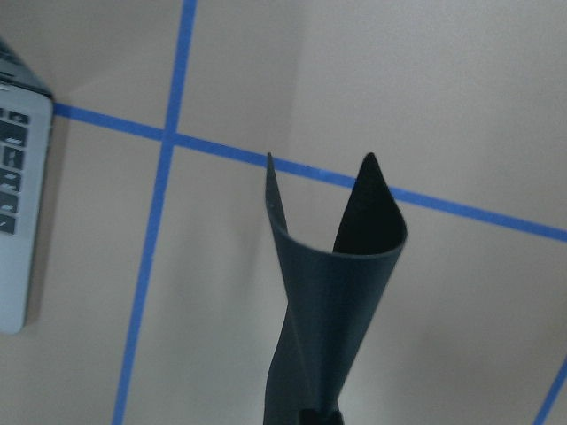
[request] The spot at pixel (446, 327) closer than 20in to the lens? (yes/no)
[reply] yes
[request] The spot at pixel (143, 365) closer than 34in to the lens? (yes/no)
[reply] yes
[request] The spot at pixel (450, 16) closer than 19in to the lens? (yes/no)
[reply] yes
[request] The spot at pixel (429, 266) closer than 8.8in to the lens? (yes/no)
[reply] no
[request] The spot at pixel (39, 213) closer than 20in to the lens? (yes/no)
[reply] yes
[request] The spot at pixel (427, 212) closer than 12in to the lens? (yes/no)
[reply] no
